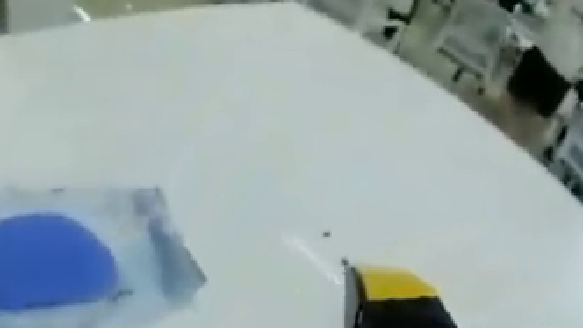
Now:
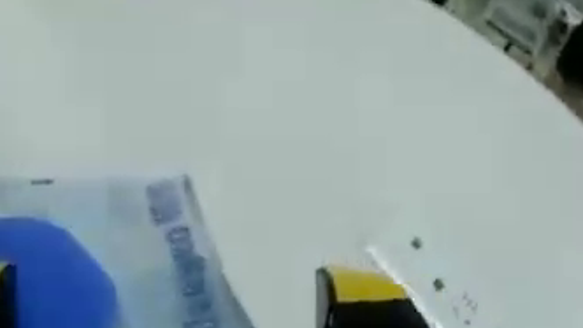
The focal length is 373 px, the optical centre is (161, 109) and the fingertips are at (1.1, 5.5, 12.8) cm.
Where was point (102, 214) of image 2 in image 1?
[101, 211]
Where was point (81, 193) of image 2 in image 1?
[86, 197]
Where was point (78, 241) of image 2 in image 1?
[87, 228]
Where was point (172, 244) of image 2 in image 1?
[150, 229]
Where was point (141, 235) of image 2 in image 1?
[129, 224]
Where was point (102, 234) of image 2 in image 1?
[103, 223]
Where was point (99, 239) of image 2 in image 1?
[101, 226]
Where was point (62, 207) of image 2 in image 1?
[72, 206]
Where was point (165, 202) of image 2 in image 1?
[145, 203]
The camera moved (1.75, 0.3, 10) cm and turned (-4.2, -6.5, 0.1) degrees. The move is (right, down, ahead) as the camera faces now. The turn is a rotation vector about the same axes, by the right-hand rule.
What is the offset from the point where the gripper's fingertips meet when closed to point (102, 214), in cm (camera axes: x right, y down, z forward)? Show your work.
Match in image 1: (101, 211)
Lens distortion: small
With the camera's turn undone = (101, 211) rotated by (4.2, 6.5, -0.1) degrees = (145, 181)
Disparity in x = 145 - 102 = 43 px
Pixels from centre = 145 - 161 = -16 px
Depth = (focal length * move right - pixels from centre * move ahead) / disparity = (373 * 1.75 - (-16) * 10) / 43 = (652.75 - (-160)) / 43 = 812.75 / 43 = 18.9 cm
Right of the camera: about -3.1 cm
Down from the camera: about 5.6 cm
From the fingertips = (right, down, depth) - fingertips = (-3.1, 5.6, 18.9) - (1.1, 5.5, 12.8) = (-4.2, 0.1, 6.1) cm
Between the fingers? no
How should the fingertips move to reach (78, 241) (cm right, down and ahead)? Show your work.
Match in image 1: (87, 228)
Lens distortion: small
With the camera's turn undone = (87, 228) rotated by (4.2, 6.5, -0.1) degrees = (131, 197)
Disparity in x = 131 - 78 = 53 px
Pixels from centre = 131 - 161 = -30 px
Depth = (focal length * move right - pixels from centre * move ahead) / disparity = (373 * 1.75 - (-30) * 10) / 53 = (652.75 - (-300)) / 53 = 952.75 / 53 = 18.0 cm
Right of the camera: about -4.3 cm
Down from the camera: about 6.8 cm
From the fingertips = (right, down, depth) - fingertips = (-4.3, 6.8, 18.0) - (1.1, 5.5, 12.8) = (-5.4, 1.3, 5.2) cm
Between the fingers? no
